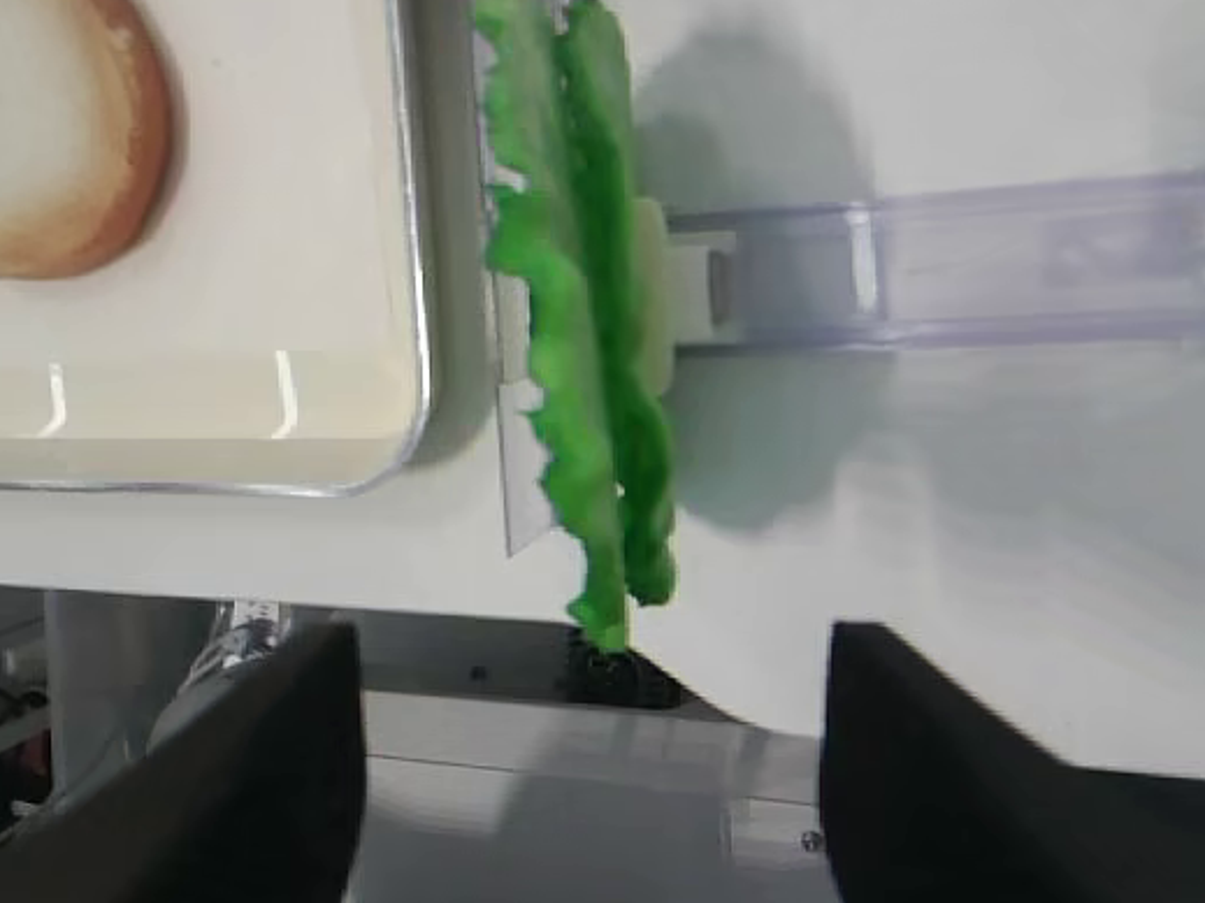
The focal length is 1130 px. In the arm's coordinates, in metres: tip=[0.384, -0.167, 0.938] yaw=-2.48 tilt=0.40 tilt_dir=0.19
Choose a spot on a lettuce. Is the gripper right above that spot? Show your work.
Lettuce: pixel (588, 316)
Where the gripper would land: (825, 448)
Gap right in the image: about -0.016 m
Gap up in the image: about 0.038 m
Image right, in the arm's axes = (cos(yaw), sin(yaw)) = (cos(-2.48), sin(-2.48)) = (-0.789, -0.614)
Image up, in the arm's axes = (-sin(yaw), cos(yaw)) = (0.614, -0.789)
Move = gap right * image right + gap up * image up = -0.016 * (-0.789, -0.614) + 0.038 * (0.614, -0.789) = (0.036, -0.020) m
Goal = tip + move = (0.384, -0.167) + (0.036, -0.020) = (0.420, -0.187) m
Distance to move = sqrt(0.036^2 + (-0.020)^2) = 0.041 m
Lined up (within 0.02 m)? 0.041 >= 0.02, so no
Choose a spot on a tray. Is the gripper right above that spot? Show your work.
Tray: pixel (344, 439)
Where the gripper would land: (825, 448)
Gap right in the image: about -0.130 m
Gap up in the image: about -0.007 m
Image right, in the arm's axes = (cos(yaw), sin(yaw)) = (cos(-2.48), sin(-2.48)) = (-0.789, -0.614)
Image up, in the arm's axes = (-sin(yaw), cos(yaw)) = (0.614, -0.789)
Move = gap right * image right + gap up * image up = -0.130 * (-0.789, -0.614) + (-0.007) * (0.614, -0.789) = (0.098, 0.085) m
Goal = tip + move = (0.384, -0.167) + (0.098, 0.085) = (0.482, -0.082) m
Distance to move = sqrt(0.098^2 + 0.085^2) = 0.130 m
Lined up (within 0.02 m)? 0.130 >= 0.02, so no
